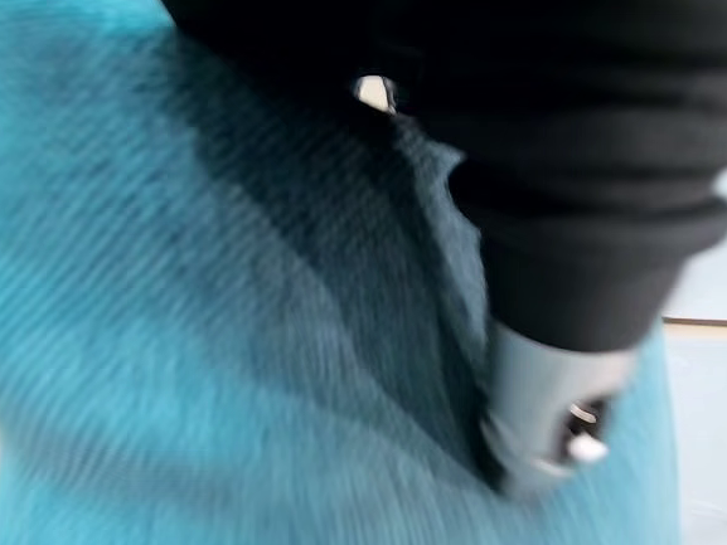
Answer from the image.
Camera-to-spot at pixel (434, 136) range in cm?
6.6
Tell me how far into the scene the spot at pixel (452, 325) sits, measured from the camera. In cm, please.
10.0
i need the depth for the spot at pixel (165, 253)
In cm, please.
10.1
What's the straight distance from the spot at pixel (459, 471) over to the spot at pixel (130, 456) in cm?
7.6
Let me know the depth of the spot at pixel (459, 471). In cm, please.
9.2
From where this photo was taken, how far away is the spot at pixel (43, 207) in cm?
9.7
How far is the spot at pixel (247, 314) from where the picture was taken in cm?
10.1
